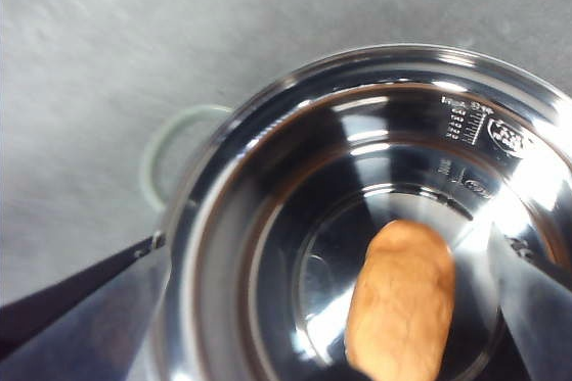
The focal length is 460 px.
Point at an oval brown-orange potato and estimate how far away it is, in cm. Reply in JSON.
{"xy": [402, 300], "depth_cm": 23.3}
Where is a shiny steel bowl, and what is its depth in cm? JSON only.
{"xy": [448, 138], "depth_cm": 28.3}
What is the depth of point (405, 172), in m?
0.321
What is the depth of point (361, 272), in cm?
25.3
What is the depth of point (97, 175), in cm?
40.2
